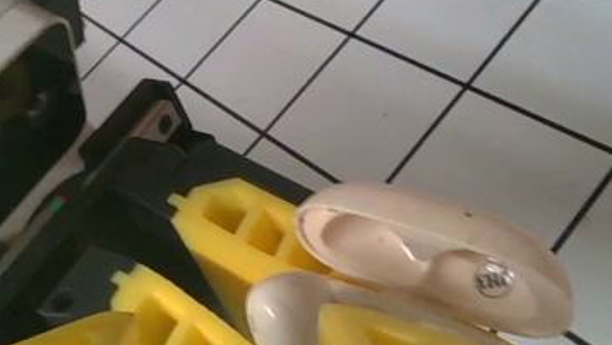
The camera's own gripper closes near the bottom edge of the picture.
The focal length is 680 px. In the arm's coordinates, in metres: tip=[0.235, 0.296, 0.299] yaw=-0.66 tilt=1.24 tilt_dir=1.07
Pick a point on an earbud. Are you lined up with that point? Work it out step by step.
Earbud: at (288, 318)
Where the gripper would land, going straight down: below the image
Error right in the image ≈ 0.000 m
Error up in the image ≈ 0.015 m
Image right, in the arm's axes = (cos(yaw), sin(yaw)) = (cos(-0.66), sin(-0.66)) = (0.790, -0.613)
Image up, in the arm's axes = (-sin(yaw), cos(yaw)) = (0.613, 0.790)
Move = error right · image right + error up · image up = 0.000 · (0.790, -0.613) + 0.015 · (0.613, 0.790) = (0.009, 0.012) m
Target = tip + move = (0.235, 0.296) + (0.009, 0.012) = (0.244, 0.308) m
Distance to move = √(0.009² + 0.012²) = 0.015 m
Lined up (within 0.02 m)? 0.015 < 0.02, so yes
